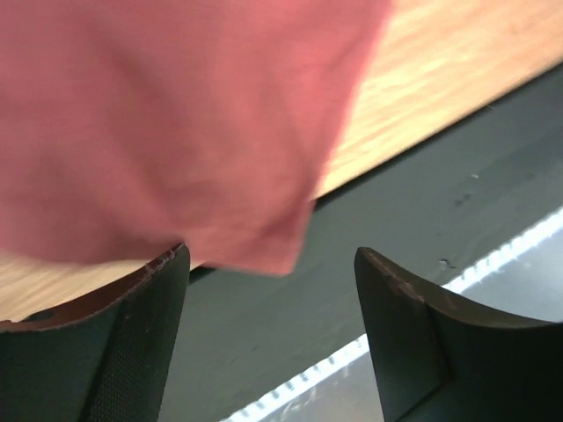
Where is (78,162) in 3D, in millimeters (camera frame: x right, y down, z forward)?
(-78, -19, 131)

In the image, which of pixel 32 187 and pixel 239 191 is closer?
pixel 32 187

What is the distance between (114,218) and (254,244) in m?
0.07

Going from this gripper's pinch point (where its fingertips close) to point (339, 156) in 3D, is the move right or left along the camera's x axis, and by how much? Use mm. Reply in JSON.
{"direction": "right", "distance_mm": 32}

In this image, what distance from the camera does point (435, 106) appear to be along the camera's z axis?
7.01 inches

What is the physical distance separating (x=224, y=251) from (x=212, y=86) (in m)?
0.08

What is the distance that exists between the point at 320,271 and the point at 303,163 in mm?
66

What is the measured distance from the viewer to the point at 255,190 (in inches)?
6.41

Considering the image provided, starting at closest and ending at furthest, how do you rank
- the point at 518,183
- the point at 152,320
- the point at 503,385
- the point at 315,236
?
the point at 503,385, the point at 152,320, the point at 315,236, the point at 518,183

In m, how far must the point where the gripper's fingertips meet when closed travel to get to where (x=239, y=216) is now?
0.03

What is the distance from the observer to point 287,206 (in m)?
0.17

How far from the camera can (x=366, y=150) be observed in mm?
175

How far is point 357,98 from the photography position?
16.1cm

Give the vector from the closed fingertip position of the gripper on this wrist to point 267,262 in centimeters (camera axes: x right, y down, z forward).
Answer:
(-0.4, 0.8, 3.2)

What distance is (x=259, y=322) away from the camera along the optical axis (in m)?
0.20

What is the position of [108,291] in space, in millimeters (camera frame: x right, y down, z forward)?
(-48, 22, 94)

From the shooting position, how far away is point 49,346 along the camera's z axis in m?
0.06

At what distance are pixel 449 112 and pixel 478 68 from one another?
2.5cm

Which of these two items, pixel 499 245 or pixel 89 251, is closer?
pixel 89 251

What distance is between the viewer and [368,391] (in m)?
0.27

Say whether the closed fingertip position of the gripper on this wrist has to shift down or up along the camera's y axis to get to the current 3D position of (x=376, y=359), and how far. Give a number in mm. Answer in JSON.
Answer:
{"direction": "down", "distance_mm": 34}

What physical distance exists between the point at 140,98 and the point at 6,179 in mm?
57

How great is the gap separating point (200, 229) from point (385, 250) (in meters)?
0.11

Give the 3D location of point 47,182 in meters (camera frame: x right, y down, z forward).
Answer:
(-0.090, -0.012, 0.131)

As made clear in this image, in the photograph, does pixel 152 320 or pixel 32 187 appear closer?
pixel 152 320

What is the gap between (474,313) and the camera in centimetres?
7.8

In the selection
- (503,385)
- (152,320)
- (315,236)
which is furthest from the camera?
(315,236)
